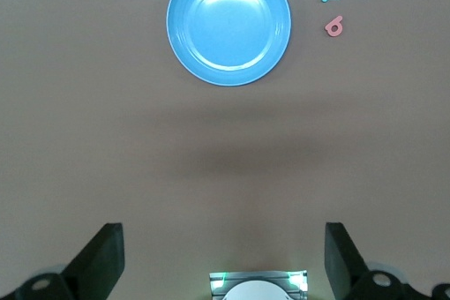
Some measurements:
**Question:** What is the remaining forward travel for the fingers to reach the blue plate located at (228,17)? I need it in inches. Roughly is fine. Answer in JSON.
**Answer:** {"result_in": 16}

